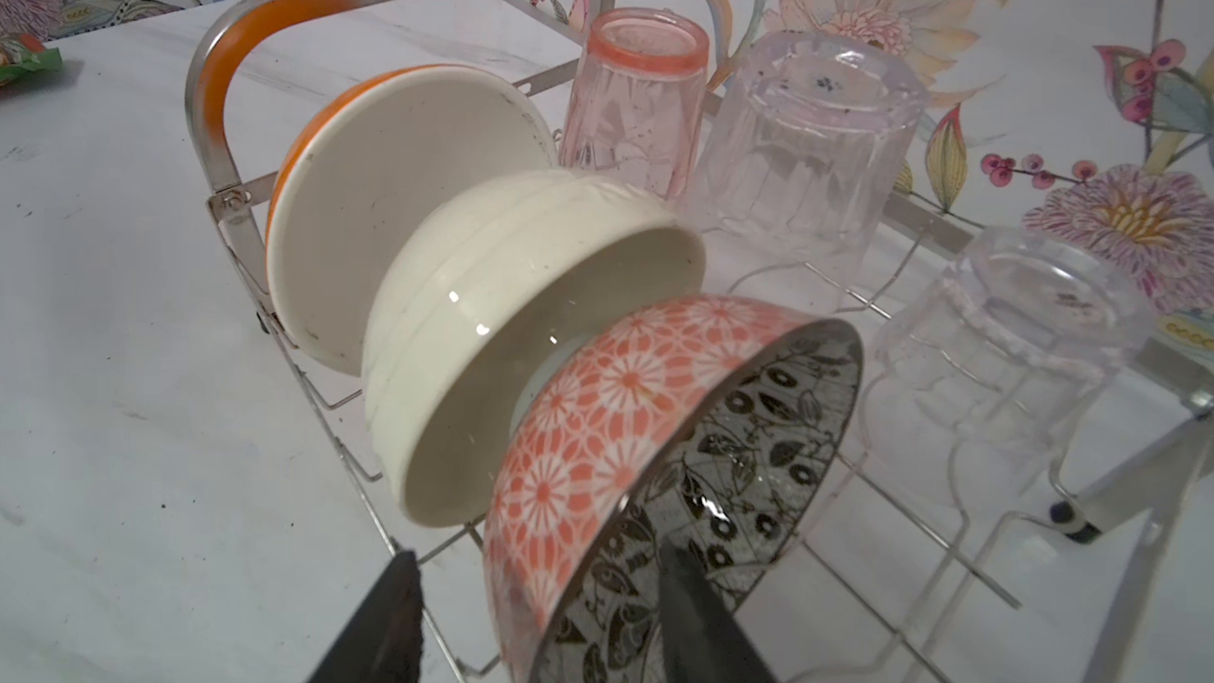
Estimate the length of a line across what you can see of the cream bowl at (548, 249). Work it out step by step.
True size ≈ 9.0 cm
Opposite edges: (374, 449), (627, 185)
Apparent size = √((627 − 374)² + (449 − 185)²) = 366 px
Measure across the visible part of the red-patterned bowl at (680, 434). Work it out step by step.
True size ≈ 8.6 cm
Opposite edges: (507, 663), (791, 310)
Apparent size = √((791 − 507)² + (663 − 310)²) = 453 px
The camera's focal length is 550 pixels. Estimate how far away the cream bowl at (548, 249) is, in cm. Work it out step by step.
Distance from the camera = focal length × true size ÷ apparent size = 550 × 9.0 ÷ 366 = 13.5 cm
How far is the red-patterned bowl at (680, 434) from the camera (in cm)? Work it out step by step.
Distance from the camera = focal length × true size ÷ apparent size = 550 × 8.6 ÷ 453 = 10.4 cm
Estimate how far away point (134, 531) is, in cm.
22.7
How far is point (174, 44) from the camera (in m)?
0.510
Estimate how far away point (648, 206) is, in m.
0.145
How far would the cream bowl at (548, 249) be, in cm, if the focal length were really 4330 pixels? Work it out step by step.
Distance from the camera = focal length × true size ÷ apparent size = 4330 × 9.0 ÷ 366 = 106.5 cm
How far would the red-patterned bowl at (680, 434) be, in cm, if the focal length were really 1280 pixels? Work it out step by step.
Distance from the camera = focal length × true size ÷ apparent size = 1280 × 8.6 ÷ 453 = 24.3 cm
